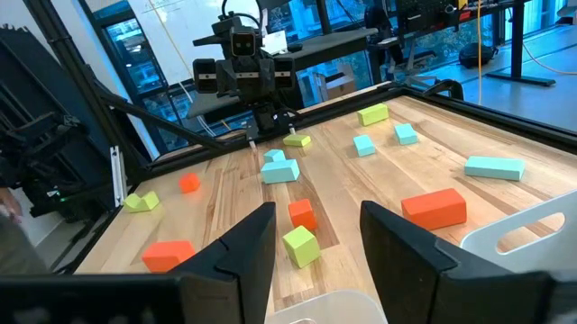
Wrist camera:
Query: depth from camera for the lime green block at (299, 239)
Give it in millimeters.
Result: Approximately 332 mm.
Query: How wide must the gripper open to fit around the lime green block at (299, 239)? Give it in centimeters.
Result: Approximately 3.5 cm.
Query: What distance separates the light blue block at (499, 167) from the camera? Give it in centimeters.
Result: Approximately 36.9 cm.
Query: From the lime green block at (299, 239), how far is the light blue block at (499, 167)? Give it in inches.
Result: Approximately 10.6 in.
